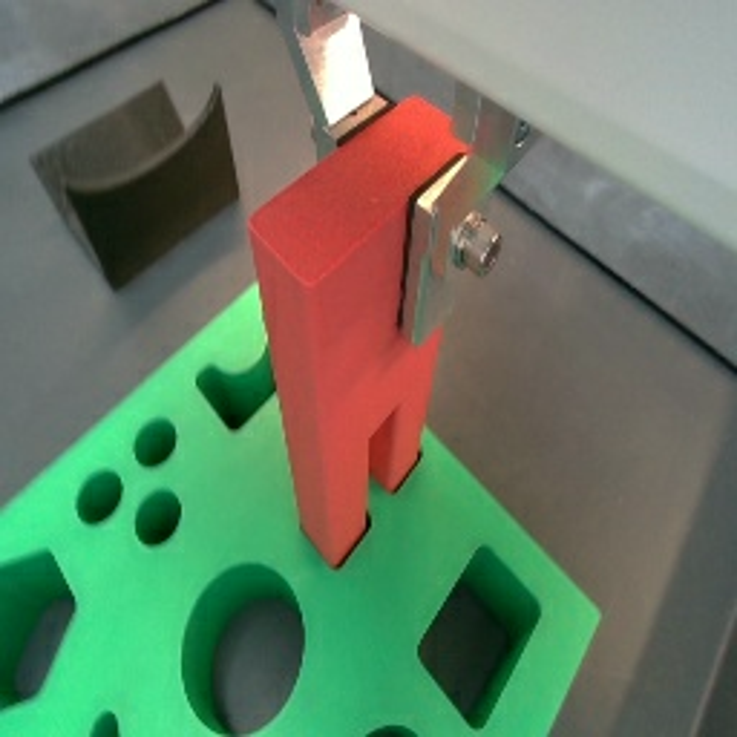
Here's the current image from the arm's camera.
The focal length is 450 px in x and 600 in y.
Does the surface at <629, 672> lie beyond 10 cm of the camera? yes
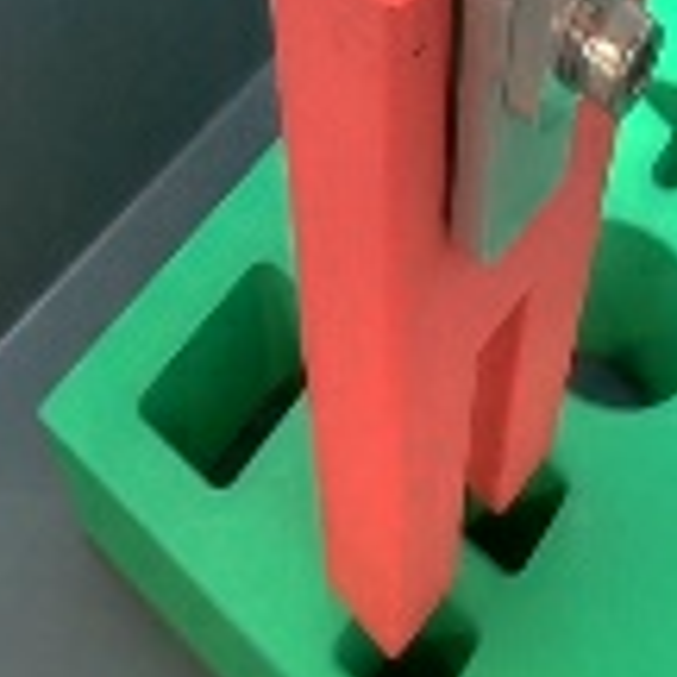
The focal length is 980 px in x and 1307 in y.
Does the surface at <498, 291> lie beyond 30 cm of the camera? no
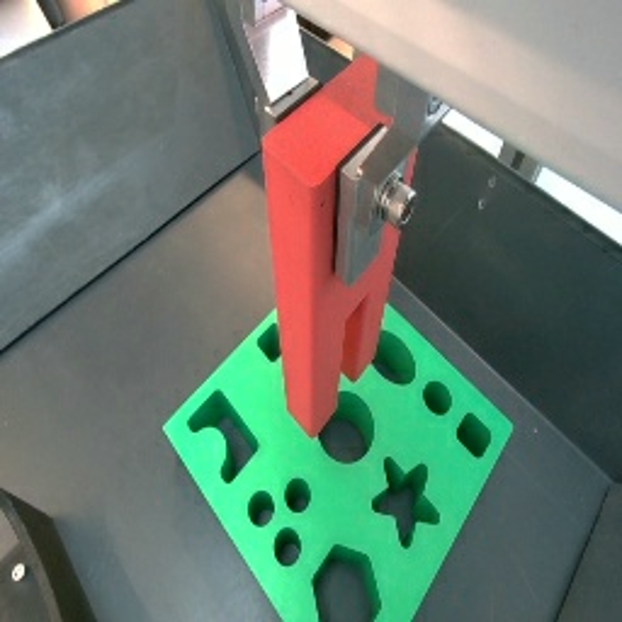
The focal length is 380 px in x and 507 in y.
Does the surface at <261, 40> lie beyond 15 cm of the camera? no
